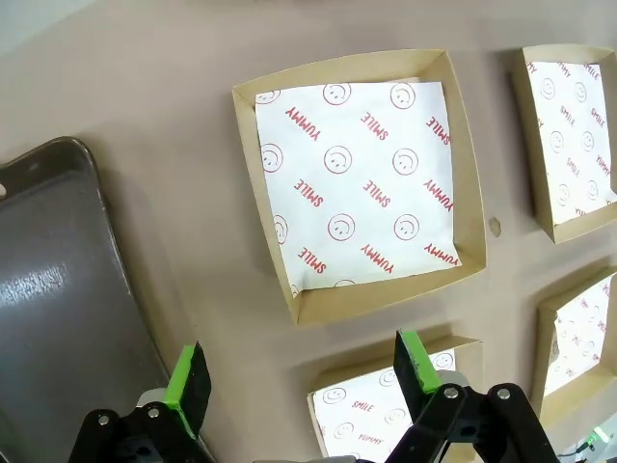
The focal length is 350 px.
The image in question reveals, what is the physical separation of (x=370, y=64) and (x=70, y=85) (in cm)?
20.9

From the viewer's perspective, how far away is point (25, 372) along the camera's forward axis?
22.7 cm

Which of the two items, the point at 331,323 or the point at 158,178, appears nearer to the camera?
the point at 158,178

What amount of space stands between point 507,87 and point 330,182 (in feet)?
0.520

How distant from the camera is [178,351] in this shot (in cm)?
23.6

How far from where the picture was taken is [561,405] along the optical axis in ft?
0.872

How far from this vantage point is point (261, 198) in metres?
0.210

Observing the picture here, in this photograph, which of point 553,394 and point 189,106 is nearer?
point 189,106

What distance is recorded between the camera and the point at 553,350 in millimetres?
232

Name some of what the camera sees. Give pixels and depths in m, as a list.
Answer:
- square brown cardboard box (386,285): 0.232 m

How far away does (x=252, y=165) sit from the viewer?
0.668 feet

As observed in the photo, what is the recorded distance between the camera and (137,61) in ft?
0.644

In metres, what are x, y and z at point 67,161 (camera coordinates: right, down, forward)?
(-0.161, -0.050, 0.192)

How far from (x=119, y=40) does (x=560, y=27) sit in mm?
361

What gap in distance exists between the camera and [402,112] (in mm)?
216

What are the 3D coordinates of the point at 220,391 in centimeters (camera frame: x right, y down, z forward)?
(-6.7, 11.9, 24.5)

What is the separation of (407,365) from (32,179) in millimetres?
263

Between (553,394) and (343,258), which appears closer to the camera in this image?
(343,258)
